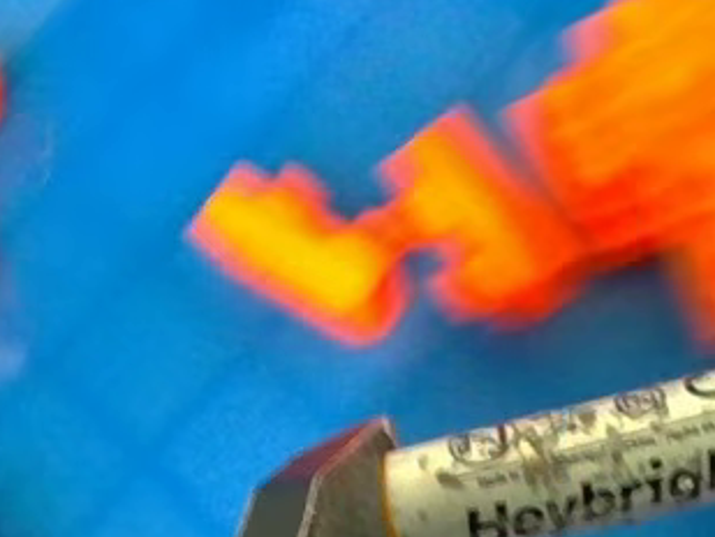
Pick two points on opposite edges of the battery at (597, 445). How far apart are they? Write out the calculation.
Actual size ≈ 1.3 cm
Endpoints: (587, 402), (616, 523)
Size in the image = √((616 − 587)² + (523 − 402)²) = 124 px
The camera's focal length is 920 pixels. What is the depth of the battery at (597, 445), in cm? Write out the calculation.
Depth = focal length × actual size ÷ size in the image = 920 × 1.3 ÷ 124 = 9.6 cm
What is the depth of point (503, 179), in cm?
16.0
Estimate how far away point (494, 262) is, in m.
0.146
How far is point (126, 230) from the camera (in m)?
0.182
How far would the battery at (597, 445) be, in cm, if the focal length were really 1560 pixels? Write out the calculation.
Depth = focal length × actual size ÷ size in the image = 1560 × 1.3 ÷ 124 = 16.4 cm
